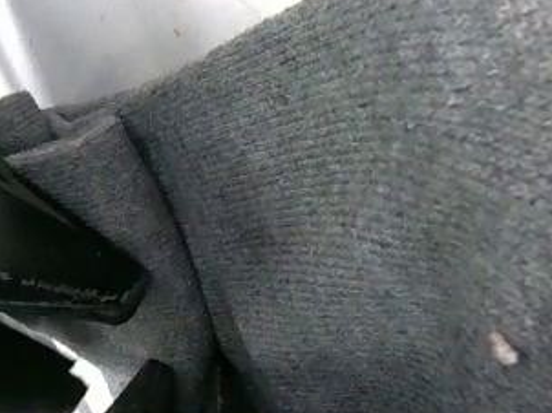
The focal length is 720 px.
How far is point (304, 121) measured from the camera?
8.8 cm

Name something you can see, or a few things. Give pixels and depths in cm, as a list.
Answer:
- sock (477, 180): 7.1 cm

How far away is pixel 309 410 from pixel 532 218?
0.053 metres

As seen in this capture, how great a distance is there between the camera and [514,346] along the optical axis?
0.071 meters

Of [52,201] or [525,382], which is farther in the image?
[52,201]

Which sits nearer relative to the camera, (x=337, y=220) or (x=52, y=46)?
(x=337, y=220)

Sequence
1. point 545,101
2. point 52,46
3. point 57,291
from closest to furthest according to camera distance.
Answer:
1. point 545,101
2. point 57,291
3. point 52,46

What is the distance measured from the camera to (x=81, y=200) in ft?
0.393

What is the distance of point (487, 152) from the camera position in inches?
2.72

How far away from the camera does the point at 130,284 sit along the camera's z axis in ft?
0.386

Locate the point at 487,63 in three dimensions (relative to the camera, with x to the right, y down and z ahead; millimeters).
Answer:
(18, -12, 66)

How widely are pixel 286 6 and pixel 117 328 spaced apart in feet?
0.227

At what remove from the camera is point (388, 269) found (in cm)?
8.5

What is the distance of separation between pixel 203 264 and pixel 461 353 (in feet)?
0.177

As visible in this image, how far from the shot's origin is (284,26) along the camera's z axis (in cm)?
8.7

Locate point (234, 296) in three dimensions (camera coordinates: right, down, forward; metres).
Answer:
(-0.007, 0.015, 0.115)

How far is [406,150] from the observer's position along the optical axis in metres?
0.077
